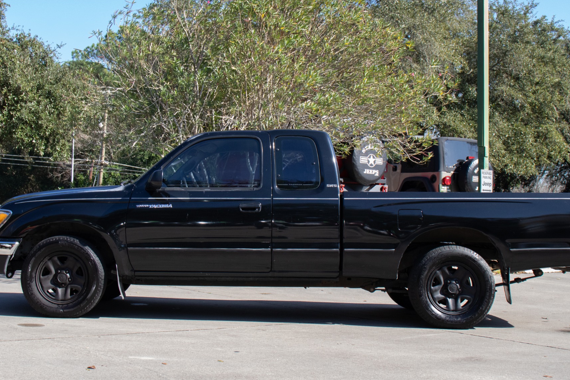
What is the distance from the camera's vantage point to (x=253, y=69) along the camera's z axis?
28.7 ft

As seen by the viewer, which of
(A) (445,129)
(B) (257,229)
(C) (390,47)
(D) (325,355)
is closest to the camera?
(D) (325,355)

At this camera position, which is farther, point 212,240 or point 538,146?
point 538,146

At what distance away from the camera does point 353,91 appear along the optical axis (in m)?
9.38

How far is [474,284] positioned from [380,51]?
503 centimetres

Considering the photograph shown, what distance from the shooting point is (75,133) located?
2277 centimetres

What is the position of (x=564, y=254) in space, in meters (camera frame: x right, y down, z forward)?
(2.88, 0.67, 6.11)

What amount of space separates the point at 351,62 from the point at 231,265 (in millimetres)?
4837

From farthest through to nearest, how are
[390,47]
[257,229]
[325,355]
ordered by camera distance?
[390,47], [257,229], [325,355]

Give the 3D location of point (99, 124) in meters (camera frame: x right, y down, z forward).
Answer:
(-4.47, -1.58, 14.39)

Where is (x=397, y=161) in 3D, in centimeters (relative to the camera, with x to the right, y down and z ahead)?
(280, -71, 1483)

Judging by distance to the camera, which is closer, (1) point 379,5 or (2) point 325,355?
(2) point 325,355

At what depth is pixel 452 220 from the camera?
611 cm

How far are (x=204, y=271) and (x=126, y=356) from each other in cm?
155

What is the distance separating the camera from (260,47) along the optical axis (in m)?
8.59

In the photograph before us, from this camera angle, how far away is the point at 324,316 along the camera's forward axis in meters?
7.07

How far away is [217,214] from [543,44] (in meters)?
21.4

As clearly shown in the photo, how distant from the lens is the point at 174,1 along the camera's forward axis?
917cm

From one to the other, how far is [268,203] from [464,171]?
929 cm

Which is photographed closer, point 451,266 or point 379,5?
point 451,266

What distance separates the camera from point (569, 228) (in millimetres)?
6106

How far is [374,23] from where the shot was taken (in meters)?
10.6

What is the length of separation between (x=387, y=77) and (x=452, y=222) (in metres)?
4.18
